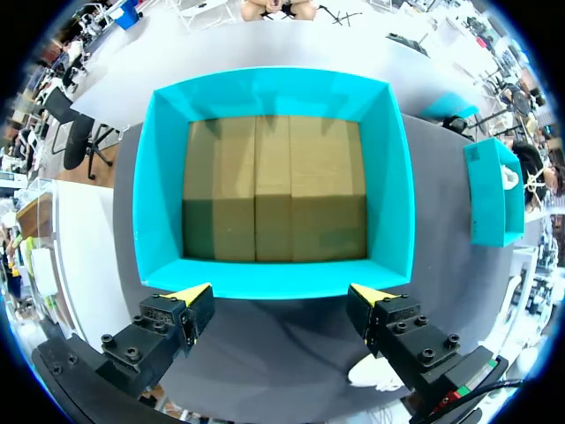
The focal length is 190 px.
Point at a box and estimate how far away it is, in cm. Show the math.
Location: (274, 202)
Endpoints: (255, 188), (290, 188)
Size in pixels = 290 - 255 = 35 px
True size ≈ 6.2 cm
Distance = focal length × true size / size in pixels = 190 × 6.2 / 35 = 33.7 cm
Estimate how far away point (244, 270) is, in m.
0.28
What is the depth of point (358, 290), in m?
0.09
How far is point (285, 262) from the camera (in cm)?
33.0
